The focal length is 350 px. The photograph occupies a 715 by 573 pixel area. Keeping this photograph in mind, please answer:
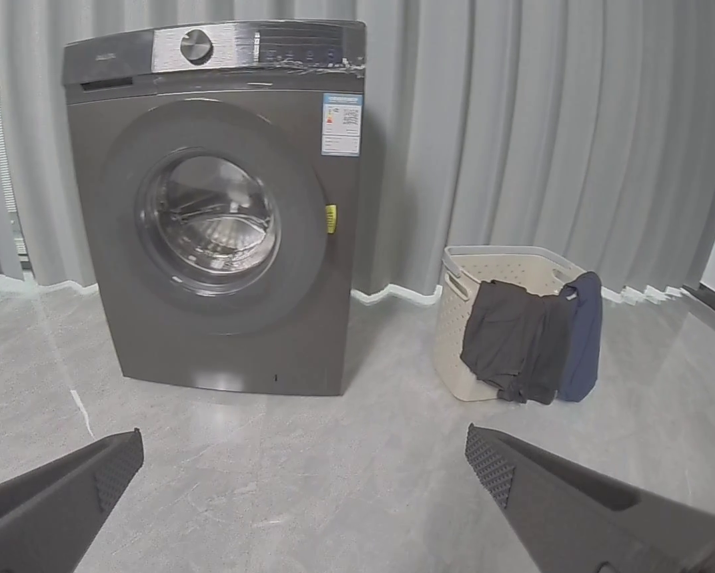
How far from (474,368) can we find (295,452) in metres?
0.45

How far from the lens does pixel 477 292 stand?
76.4 centimetres

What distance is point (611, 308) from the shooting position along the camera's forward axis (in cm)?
149.9

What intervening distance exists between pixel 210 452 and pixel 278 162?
2.073 ft

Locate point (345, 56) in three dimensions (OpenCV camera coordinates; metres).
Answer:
(-0.009, -0.388, 0.518)

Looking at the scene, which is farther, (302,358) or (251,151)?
(302,358)

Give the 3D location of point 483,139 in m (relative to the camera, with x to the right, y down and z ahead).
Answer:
(0.465, -0.512, 1.167)

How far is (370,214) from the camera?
1.22 metres

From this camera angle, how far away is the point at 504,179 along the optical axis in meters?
1.30

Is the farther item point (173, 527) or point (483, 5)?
point (483, 5)

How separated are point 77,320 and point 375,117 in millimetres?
1275

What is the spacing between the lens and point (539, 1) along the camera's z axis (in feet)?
3.16

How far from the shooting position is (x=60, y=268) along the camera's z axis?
113.1cm

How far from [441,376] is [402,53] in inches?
39.33

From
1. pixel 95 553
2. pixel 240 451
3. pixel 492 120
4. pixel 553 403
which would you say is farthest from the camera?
pixel 492 120

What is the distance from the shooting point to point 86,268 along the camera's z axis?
1.13m

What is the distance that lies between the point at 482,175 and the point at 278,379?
98.7cm

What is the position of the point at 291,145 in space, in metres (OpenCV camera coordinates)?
(-0.108, -0.241, 0.557)

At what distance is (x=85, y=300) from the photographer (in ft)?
3.67

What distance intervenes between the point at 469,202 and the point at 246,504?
1189 millimetres

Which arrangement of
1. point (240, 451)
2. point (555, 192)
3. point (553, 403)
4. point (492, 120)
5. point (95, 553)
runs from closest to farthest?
1. point (95, 553)
2. point (240, 451)
3. point (553, 403)
4. point (492, 120)
5. point (555, 192)

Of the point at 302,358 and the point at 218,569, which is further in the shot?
the point at 302,358

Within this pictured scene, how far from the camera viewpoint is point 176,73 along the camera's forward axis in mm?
489
